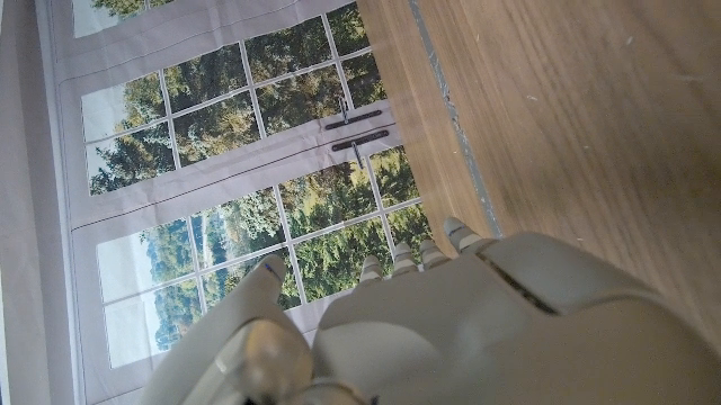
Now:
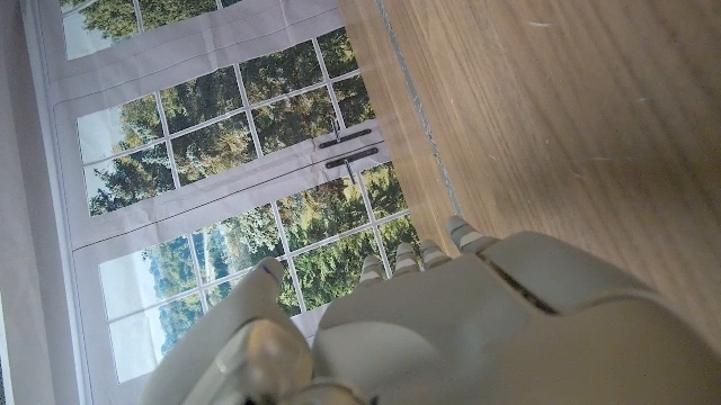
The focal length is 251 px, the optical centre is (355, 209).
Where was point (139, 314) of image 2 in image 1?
[134, 298]
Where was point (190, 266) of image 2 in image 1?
[188, 250]
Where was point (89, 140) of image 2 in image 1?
[92, 118]
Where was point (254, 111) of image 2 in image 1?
[258, 90]
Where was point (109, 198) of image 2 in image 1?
[110, 178]
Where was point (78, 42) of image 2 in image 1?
[85, 20]
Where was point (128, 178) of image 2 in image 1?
[129, 157]
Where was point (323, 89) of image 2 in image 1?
[332, 67]
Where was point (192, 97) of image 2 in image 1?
[195, 75]
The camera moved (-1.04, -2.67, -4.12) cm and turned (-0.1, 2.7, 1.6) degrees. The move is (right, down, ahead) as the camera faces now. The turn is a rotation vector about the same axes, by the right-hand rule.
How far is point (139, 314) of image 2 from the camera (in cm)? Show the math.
Match in image 1: (134, 298)
Lens distortion: small, but non-square pixels can throw off triangulation
Estimated depth ≈ 53.2 cm
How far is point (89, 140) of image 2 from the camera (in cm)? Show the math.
Match in image 1: (92, 118)
Lens distortion: small, but non-square pixels can throw off triangulation
Estimated depth ≈ 58.7 cm
